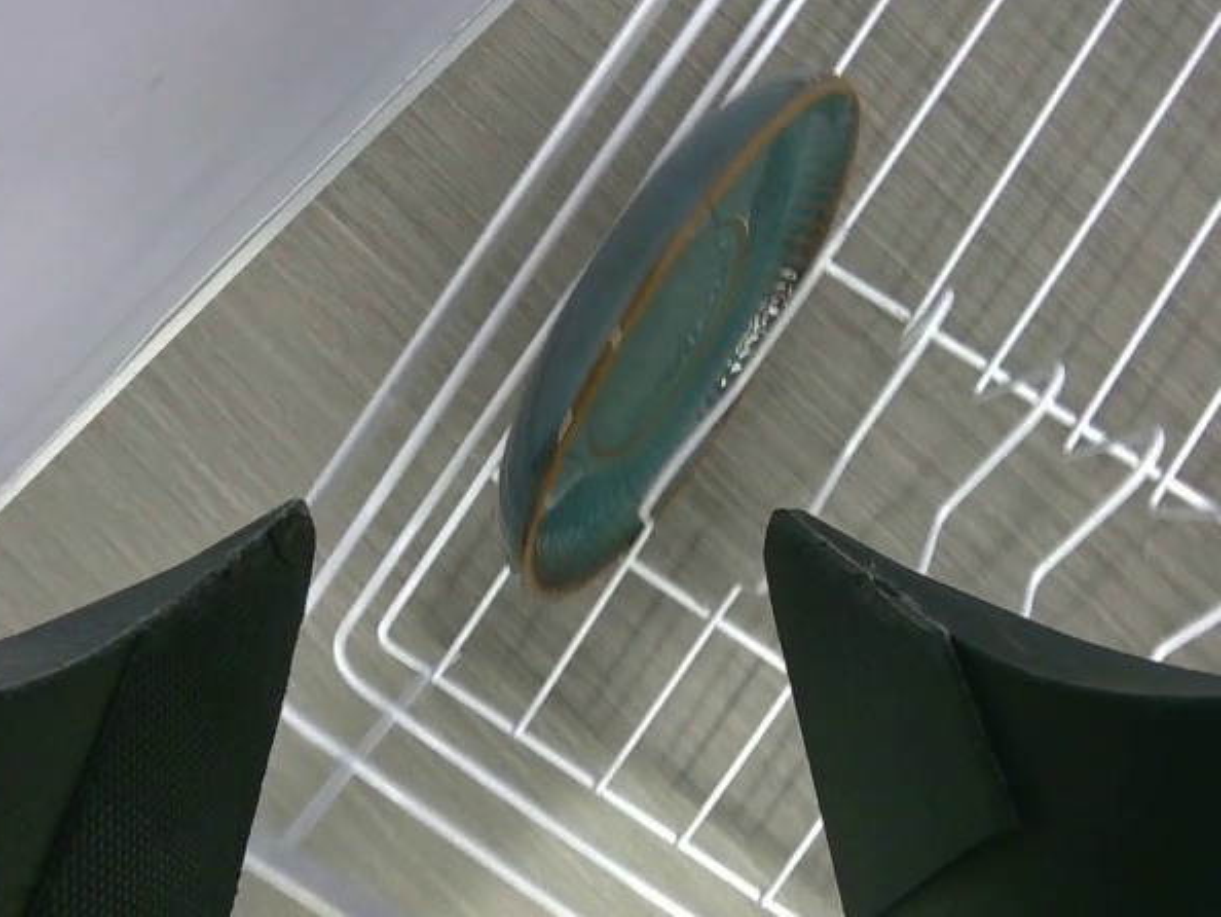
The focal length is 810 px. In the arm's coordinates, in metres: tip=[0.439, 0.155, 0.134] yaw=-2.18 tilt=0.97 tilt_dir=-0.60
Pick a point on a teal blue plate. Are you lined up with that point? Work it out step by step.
Teal blue plate: pixel (701, 260)
Where the gripper would land if it went straight down: (547, 526)
Gap right in the picture ~ 0.034 m
Gap up in the picture ~ 0.059 m
Picture right, in the arm's axes = (cos(yaw), sin(yaw)) = (cos(-2.18), sin(-2.18)) = (-0.572, -0.820)
Picture up, in the arm's axes = (-sin(yaw), cos(yaw)) = (0.820, -0.572)
Move = gap right * picture right + gap up * picture up = 0.034 * (-0.572, -0.820) + 0.059 * (0.820, -0.572) = (0.029, -0.062) m
Target = tip + move = (0.439, 0.155) + (0.029, -0.062) = (0.468, 0.093) m
Distance to move = sqrt(0.029**2 + (-0.062)**2) = 0.068 m
Lined up (within 0.02 m)? 0.068 >= 0.02, so no
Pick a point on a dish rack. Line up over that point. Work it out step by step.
Dish rack: pixel (985, 391)
Where the gripper would land if it went straight down: (547, 526)
Gap right in the picture ~ 0.140 m
Gap up in the picture ~ 0.040 m
Picture right, in the arm's axes = (cos(yaw), sin(yaw)) = (cos(-2.18), sin(-2.18)) = (-0.572, -0.820)
Picture up, in the arm's axes = (-sin(yaw), cos(yaw)) = (0.820, -0.572)
Move = gap right * picture right + gap up * picture up = 0.140 * (-0.572, -0.820) + 0.040 * (0.820, -0.572) = (-0.047, -0.138) m
Target = tip + move = (0.439, 0.155) + (-0.047, -0.138) = (0.392, 0.017) m
Distance to move = sqrt((-0.047)**2 + (-0.138)**2) = 0.146 m
Lined up already (within 0.02 m)? 0.146 >= 0.02, so no
